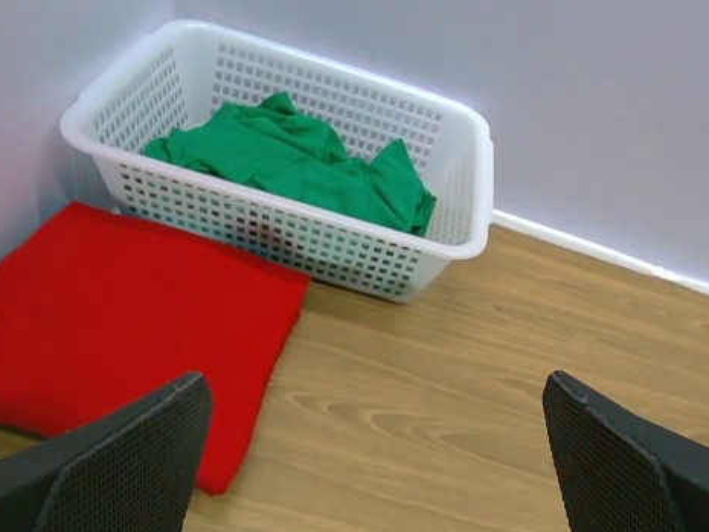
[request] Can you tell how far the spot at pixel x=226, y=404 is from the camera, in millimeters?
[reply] It's 395 mm away.
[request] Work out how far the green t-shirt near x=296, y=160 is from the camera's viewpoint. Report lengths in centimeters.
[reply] The depth is 63.3 cm.
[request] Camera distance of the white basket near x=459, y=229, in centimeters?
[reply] Somewhere near 52.6 cm.
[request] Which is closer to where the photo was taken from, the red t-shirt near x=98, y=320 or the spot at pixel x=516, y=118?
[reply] The nearer one is the red t-shirt near x=98, y=320.
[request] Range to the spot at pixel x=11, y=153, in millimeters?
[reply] 459 mm from the camera.
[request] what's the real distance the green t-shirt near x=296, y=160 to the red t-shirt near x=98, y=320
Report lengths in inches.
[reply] Somewhere around 11.2 in.
